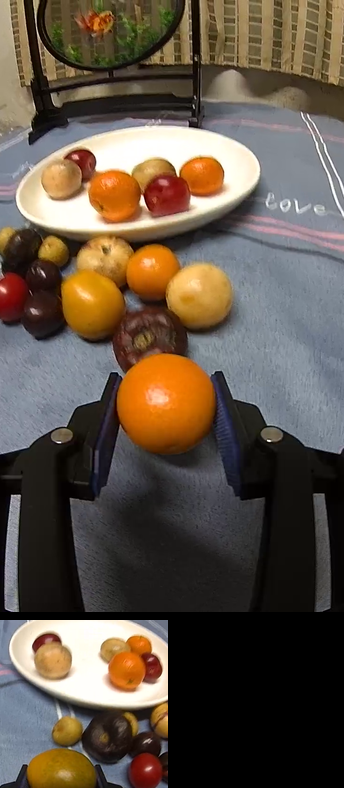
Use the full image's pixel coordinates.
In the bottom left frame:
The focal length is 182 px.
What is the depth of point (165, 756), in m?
0.146
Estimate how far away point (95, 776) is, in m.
0.101
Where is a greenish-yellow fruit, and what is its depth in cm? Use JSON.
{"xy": [61, 777], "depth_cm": 9.1}
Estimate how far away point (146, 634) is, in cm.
28.2
